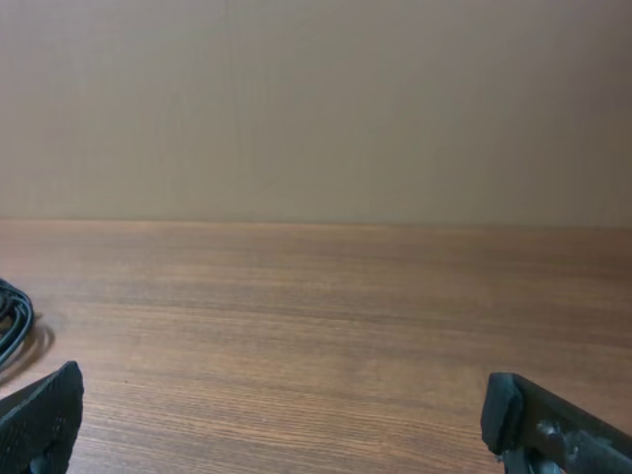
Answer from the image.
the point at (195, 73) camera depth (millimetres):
573
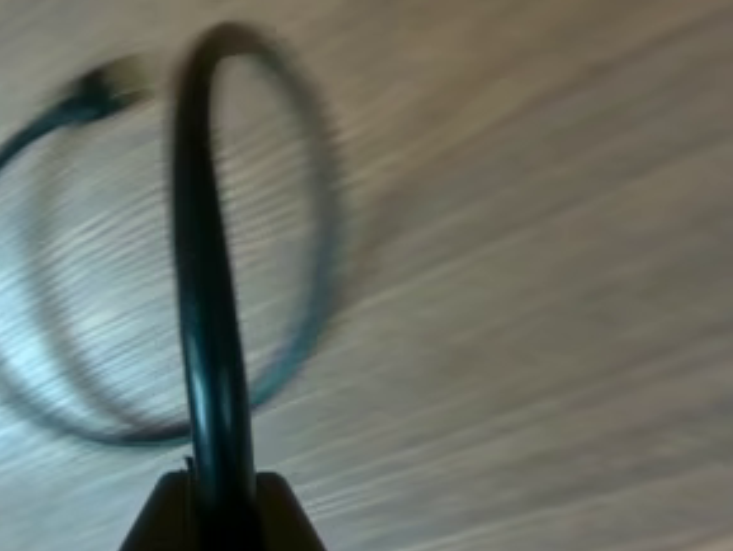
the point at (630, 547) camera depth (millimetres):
233
